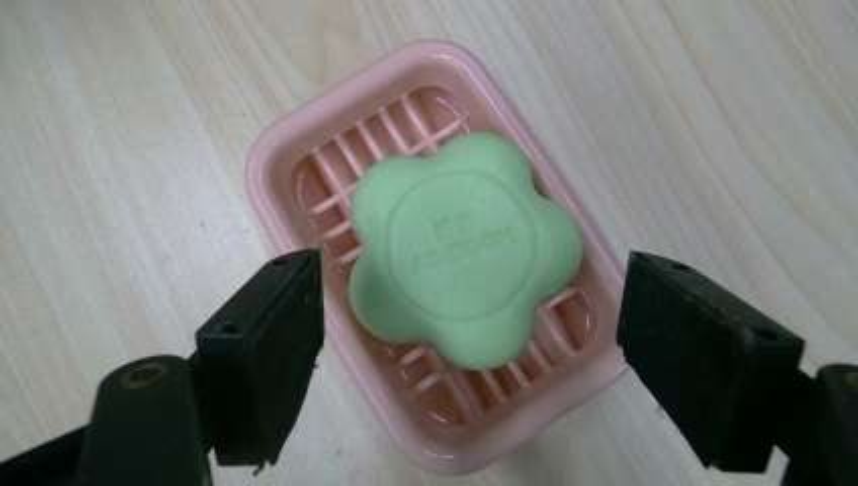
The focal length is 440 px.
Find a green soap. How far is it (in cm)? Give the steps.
Location: (472, 244)
Opposite edges: (388, 341), (520, 150)
Apparent span = √((520 - 388)² + (341 - 150)²) = 232 px
Actual span ≈ 6.0 cm
Distance from the camera = focal length × actual span / apparent span = 440 × 6.0 / 232 = 11.4 cm
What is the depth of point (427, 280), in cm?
10.8
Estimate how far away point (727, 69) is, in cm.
16.6
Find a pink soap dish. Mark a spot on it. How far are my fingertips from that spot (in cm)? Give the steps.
Where the fingertips would meet: pixel (462, 276), depth ≈ 11.2 cm
Pink soap dish: pixel (460, 416), depth ≈ 13.7 cm
Forward = object depth - fingertip depth = 13.7 - 11.2 = 2.5 cm
Right of the fingertips ≈ 0.1 cm
Down from the fingertips ≈ 4.5 cm
Straight-line distance = √(forward² + right² + down²) = √(2.5² + 0.1² + 4.5²) = 5.1 cm
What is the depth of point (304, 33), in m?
0.172
